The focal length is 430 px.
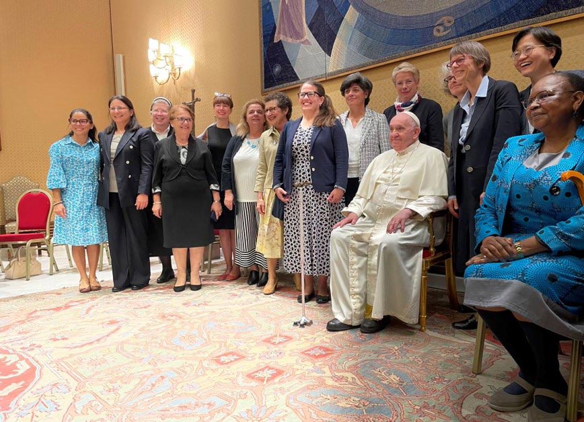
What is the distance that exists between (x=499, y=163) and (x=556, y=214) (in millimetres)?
380

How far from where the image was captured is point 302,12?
5.03m

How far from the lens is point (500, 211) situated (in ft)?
6.64

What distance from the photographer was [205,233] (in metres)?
4.16

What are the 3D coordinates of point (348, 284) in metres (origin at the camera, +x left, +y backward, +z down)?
(-0.39, -2.98, 0.51)

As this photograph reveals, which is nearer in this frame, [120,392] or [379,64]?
[120,392]

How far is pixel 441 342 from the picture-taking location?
2668 mm

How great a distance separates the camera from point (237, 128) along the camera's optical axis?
4375mm

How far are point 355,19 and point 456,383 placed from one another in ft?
11.9

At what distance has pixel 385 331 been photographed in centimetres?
289

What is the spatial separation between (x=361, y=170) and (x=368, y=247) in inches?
35.2

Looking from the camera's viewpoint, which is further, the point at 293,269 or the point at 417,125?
the point at 293,269

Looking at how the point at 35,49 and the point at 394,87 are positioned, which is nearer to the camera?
the point at 394,87

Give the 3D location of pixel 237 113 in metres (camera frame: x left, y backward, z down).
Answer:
(0.79, -6.23, -1.41)

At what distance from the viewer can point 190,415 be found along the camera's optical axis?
6.22ft

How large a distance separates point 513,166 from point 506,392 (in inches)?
40.0

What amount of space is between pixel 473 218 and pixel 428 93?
1628 mm

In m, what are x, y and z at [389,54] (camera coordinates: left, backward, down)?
(-0.94, -4.17, -1.50)

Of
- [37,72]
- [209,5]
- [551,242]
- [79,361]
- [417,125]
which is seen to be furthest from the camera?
[37,72]

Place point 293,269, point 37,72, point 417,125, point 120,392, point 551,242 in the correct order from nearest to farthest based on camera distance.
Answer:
point 551,242
point 120,392
point 417,125
point 293,269
point 37,72

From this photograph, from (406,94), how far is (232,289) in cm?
236

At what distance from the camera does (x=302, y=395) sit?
204 cm

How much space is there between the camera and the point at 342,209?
360 centimetres
